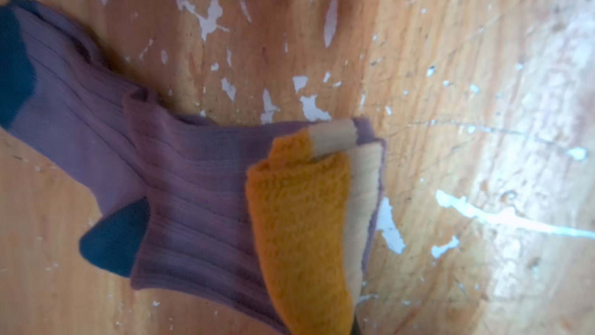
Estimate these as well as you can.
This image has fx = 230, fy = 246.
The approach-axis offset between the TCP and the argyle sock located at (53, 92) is 8.9 centimetres.
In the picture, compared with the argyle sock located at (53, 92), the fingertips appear lower.
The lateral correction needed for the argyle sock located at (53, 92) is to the left.
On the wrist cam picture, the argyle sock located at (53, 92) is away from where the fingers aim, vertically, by 6.4 centimetres up.
